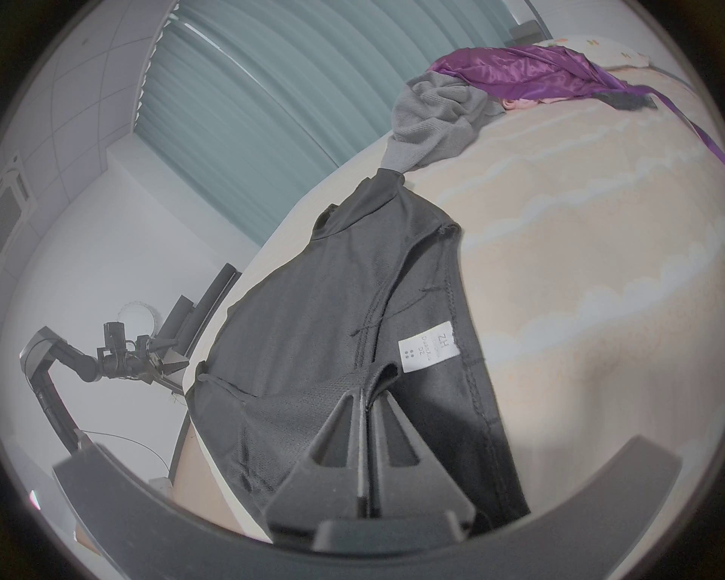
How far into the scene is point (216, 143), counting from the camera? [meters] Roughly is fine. 1.34 m
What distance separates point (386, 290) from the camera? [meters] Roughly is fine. 0.14 m
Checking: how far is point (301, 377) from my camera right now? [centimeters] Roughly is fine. 14 cm
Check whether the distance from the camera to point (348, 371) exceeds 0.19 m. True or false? false
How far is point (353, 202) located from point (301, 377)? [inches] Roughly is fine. 10 in
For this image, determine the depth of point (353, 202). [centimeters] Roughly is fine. 29 cm
